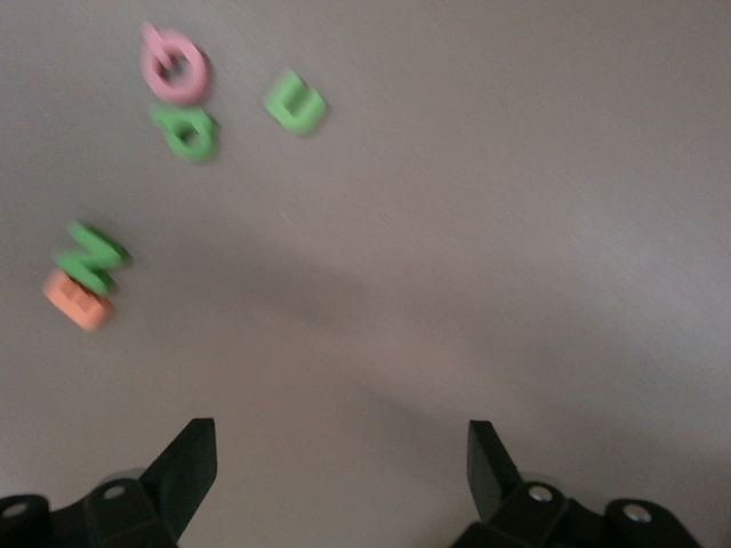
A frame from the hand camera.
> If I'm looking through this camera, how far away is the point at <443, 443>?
26.7 centimeters
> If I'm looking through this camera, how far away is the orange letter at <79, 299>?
26.0 centimeters
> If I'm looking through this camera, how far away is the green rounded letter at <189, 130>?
23.9 centimeters
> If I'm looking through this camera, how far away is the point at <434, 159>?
23.4 centimeters
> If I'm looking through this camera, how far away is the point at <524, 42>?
22.0 centimeters
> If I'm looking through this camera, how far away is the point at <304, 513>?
28.5 centimeters
